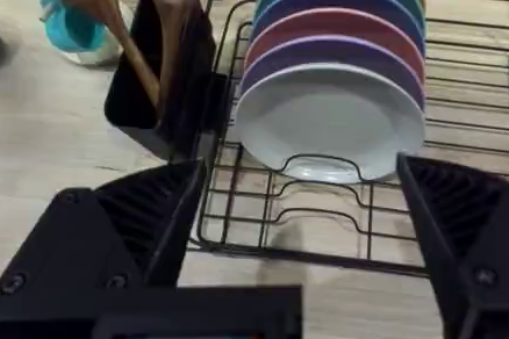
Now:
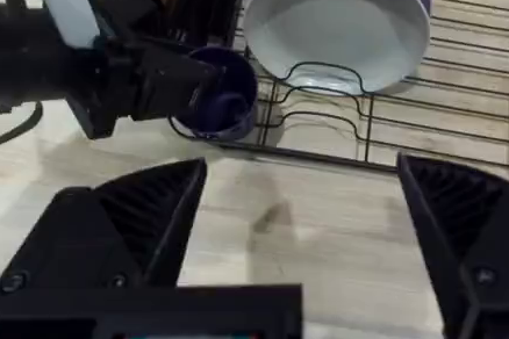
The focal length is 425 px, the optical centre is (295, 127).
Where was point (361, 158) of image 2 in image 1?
[364, 254]
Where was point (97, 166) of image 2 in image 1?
hidden
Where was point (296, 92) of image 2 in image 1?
[293, 184]
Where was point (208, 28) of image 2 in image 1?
[201, 123]
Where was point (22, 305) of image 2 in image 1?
on the gripper
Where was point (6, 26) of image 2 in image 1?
moved
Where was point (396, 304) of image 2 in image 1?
out of view
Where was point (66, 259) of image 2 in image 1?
on the gripper
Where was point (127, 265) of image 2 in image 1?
on the gripper
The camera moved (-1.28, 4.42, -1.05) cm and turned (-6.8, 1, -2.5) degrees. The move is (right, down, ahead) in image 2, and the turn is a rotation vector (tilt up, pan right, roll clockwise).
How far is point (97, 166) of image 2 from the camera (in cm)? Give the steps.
In image 1: hidden, so can't triangulate
Depth by eye ≈ 45.0 cm
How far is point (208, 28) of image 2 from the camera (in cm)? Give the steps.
In image 1: (201, 123)
Lens distortion: small
Corrected for the turn = (201, 123) rotated by (6.8, -1, 2.5) degrees = (194, 68)
Parallax in y = 68 - 28 = 40 px
Pixels from centre = 68 - 127 = -59 px
Depth = (focal length * move down - pixels from centre * move ahead) / parallax = (425 * 4.42 - (-59) * (-1.05)) / 40 = (1878.5 - 61.95) / 40 = 1816.55 / 40 = 45.4 cm
